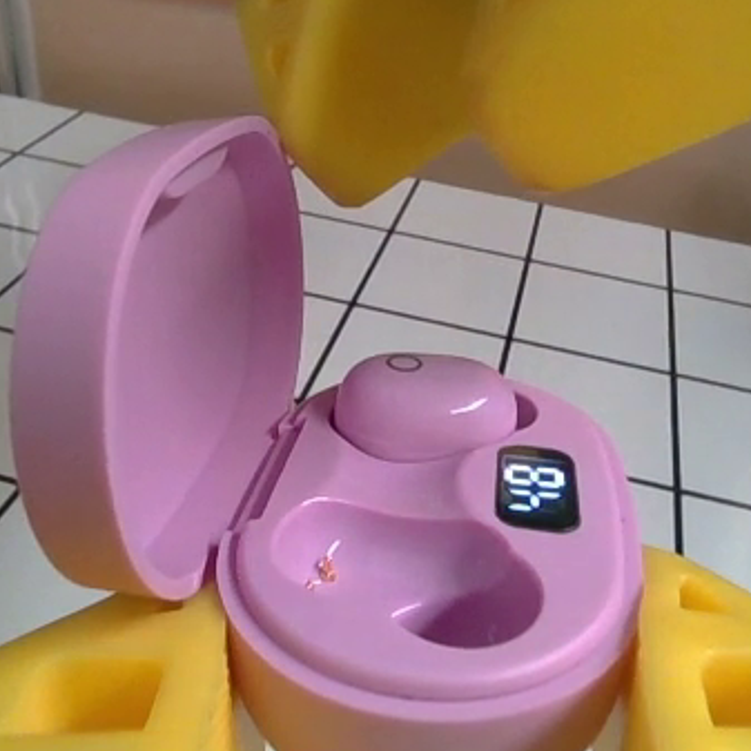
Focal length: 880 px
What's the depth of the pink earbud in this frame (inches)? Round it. 4 inches
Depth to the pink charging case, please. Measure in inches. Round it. 3 inches
